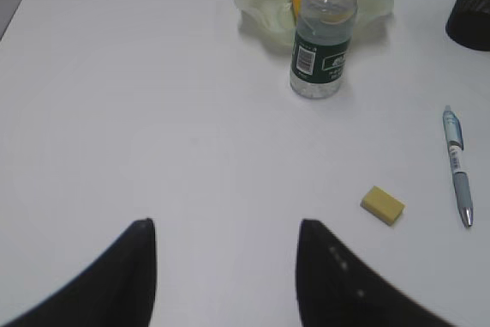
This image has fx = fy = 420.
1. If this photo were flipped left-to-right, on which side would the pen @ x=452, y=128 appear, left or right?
Left.
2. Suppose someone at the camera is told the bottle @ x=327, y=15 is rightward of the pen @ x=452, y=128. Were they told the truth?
No.
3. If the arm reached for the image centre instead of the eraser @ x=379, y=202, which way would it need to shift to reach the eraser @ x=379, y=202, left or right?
Right.
